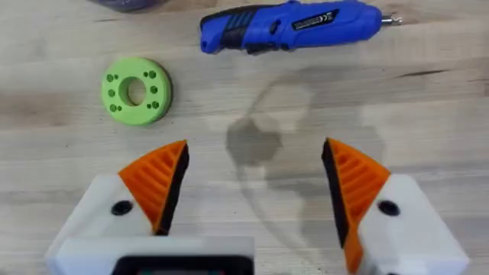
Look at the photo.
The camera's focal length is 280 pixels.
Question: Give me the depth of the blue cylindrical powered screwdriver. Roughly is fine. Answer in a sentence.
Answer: The distance from the camera to the blue cylindrical powered screwdriver is 31 centimetres.

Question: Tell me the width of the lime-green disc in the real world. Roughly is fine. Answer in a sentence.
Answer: Width-wise, the lime-green disc comes in at 9 centimetres.

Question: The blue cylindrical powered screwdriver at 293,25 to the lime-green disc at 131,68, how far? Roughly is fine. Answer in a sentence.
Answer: The Euclidean distance from the blue cylindrical powered screwdriver at 293,25 to the lime-green disc at 131,68 measures 21 centimetres.

